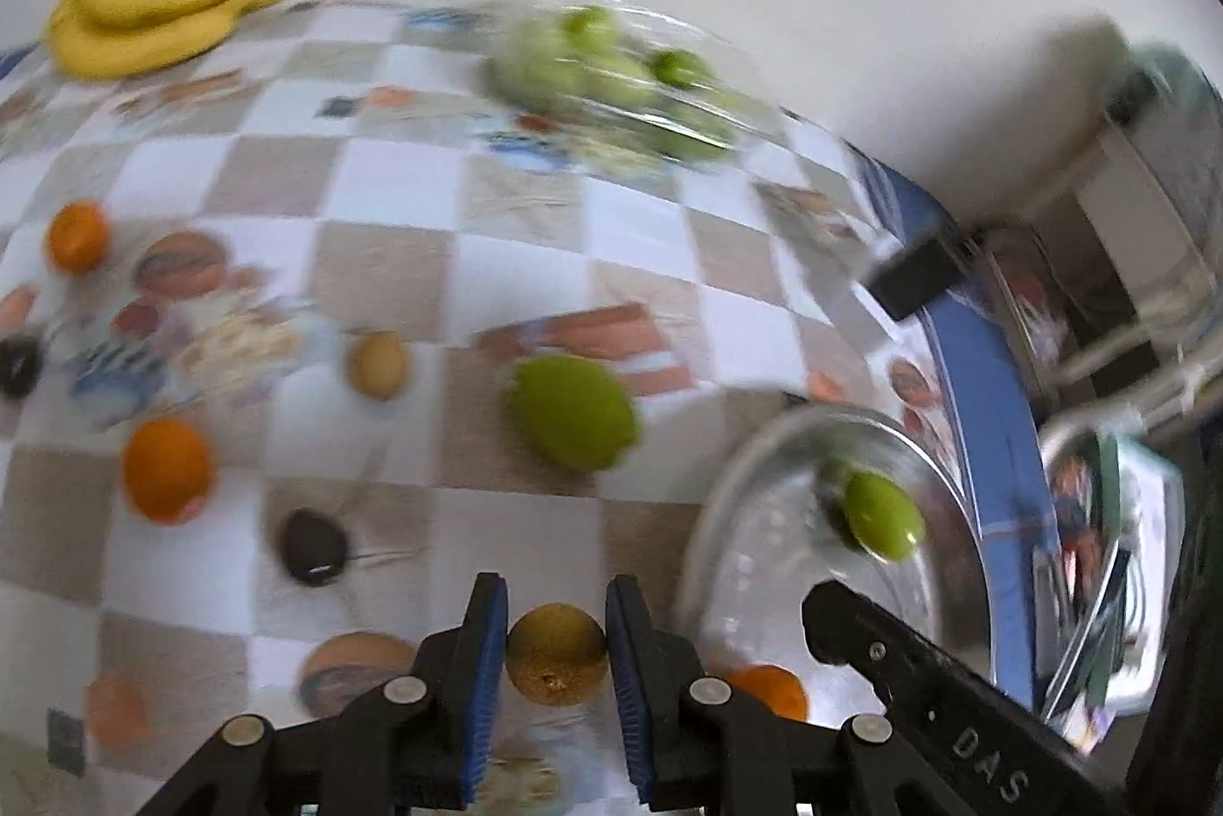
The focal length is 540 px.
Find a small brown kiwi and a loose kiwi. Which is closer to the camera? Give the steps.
Small brown kiwi: pixel (556, 655), depth ≈ 11.5 cm
Loose kiwi: pixel (377, 364), depth ≈ 18.9 cm
Compare the depths: 11.5 < 18.9
Closer to the camera: small brown kiwi
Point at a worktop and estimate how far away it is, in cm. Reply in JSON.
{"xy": [384, 200], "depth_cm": 23.5}
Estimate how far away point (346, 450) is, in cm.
19.5
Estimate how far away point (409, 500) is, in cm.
19.7
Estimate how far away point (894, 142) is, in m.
0.42
